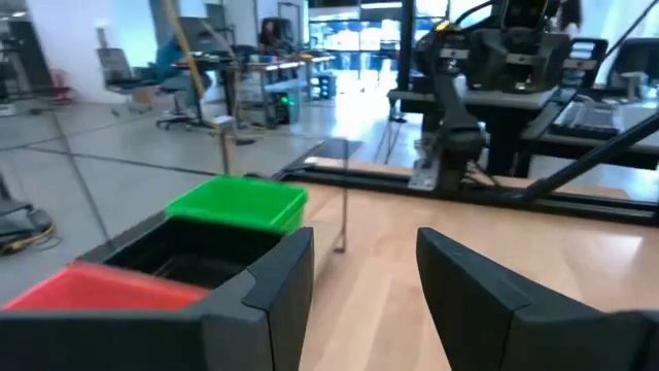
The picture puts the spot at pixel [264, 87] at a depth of 4.54 m.
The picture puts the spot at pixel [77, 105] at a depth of 5.00 m.
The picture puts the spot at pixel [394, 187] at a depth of 0.74 m.
